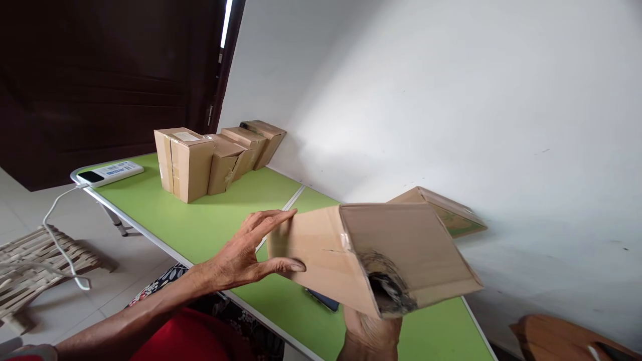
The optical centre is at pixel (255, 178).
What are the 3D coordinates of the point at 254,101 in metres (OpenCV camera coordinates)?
(-0.005, -0.448, 0.704)

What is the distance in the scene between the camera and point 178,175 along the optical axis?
1.391ft

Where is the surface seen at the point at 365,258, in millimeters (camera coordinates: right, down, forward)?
(97, 92, 141)

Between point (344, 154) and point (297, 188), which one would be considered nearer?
point (344, 154)

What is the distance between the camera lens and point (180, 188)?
18.08 inches

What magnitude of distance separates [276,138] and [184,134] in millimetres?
373

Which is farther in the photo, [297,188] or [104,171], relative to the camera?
[297,188]

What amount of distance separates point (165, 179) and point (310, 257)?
45.7 centimetres

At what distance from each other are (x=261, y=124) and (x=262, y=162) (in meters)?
0.21

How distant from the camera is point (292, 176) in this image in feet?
2.63

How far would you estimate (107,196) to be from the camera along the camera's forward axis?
465 mm

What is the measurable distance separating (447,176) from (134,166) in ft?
3.41

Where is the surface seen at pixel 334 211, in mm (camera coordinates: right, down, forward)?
(79, 43, 161)

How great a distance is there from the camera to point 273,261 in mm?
208

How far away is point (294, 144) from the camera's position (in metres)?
0.72

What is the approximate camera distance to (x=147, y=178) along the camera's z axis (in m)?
0.55

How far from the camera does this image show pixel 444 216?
481 mm

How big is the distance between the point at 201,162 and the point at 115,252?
81.2cm

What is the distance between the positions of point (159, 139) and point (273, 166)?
1.824 ft

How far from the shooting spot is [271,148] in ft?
2.22
